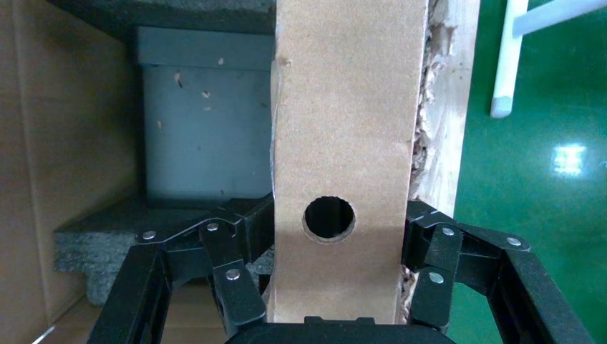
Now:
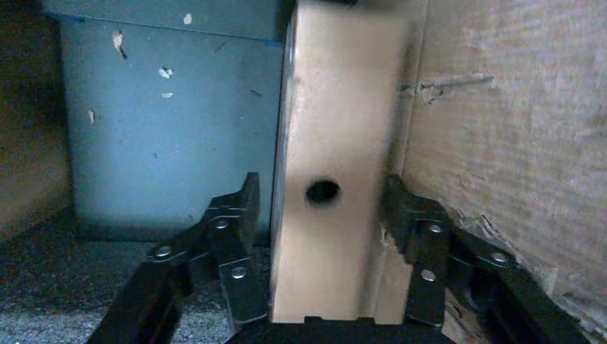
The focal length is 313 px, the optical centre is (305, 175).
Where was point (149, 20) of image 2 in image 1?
[197, 63]
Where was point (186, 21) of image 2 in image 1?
[220, 62]
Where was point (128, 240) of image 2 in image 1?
[180, 208]
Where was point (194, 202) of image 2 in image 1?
[224, 180]
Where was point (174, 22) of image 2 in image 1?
[212, 63]
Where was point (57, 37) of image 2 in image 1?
[141, 76]
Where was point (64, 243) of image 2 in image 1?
[141, 208]
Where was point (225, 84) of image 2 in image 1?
[244, 100]
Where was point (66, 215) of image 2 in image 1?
[137, 194]
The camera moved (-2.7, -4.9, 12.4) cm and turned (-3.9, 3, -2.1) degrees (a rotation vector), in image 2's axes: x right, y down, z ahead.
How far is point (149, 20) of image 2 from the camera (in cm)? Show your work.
Match in image 1: (197, 63)
Lens distortion: small
With the camera's turn undone = (197, 63) rotated by (3.9, -3, 2.1) degrees = (180, 31)
Disparity in x = 180 - 149 = 31 px
Pixels from centre = 180 - 305 = -125 px
Depth = (focal length * move right - pixels from centre * move ahead) / disparity = (313 * (-2.7) - (-125) * 12.4) / 31 = (-845.1 - (-1550)) / 31 = 704.9 / 31 = 22.7 cm
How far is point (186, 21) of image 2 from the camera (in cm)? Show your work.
Match in image 1: (220, 62)
Lens distortion: small
With the camera's turn undone = (220, 62) rotated by (3.9, -3, 2.1) degrees = (204, 32)
Disparity in x = 204 - 186 = 18 px
Pixels from centre = 204 - 305 = -101 px
Depth = (focal length * move right - pixels from centre * move ahead) / disparity = (313 * (-2.7) - (-101) * 12.4) / 18 = (-845.1 - (-1252.4)) / 18 = 407.3 / 18 = 22.6 cm
